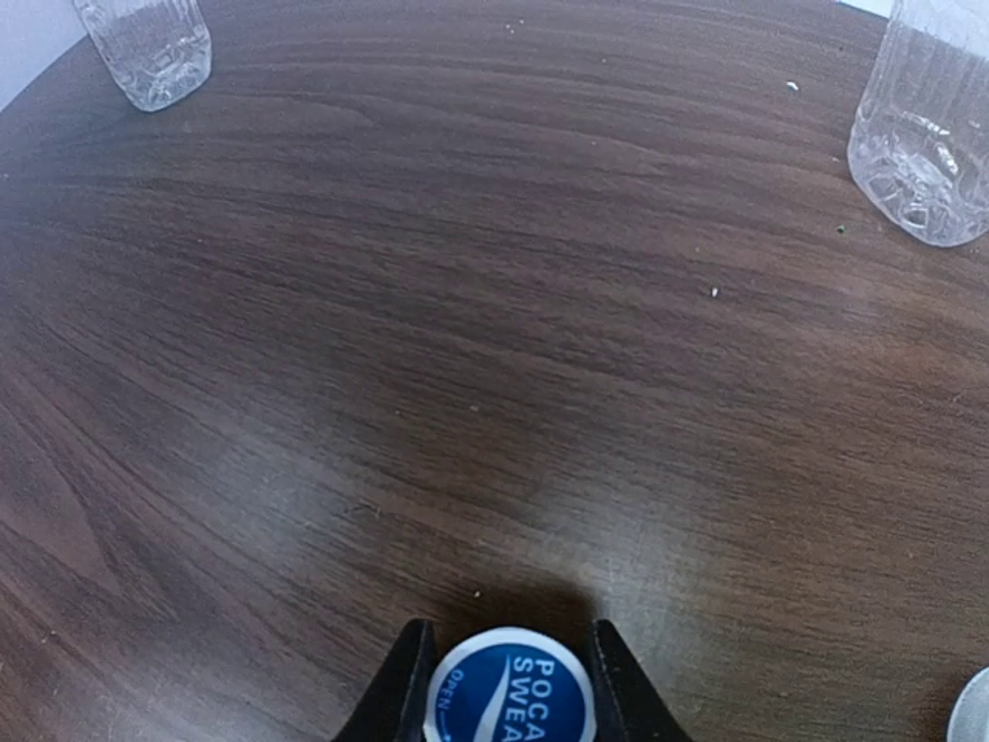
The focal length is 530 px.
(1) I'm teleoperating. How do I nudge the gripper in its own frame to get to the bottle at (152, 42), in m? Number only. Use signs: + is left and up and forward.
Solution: (0.192, 0.168, 0.192)
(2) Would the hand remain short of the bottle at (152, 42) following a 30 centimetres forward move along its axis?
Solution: no
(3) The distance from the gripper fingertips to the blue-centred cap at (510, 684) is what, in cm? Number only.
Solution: 1.6
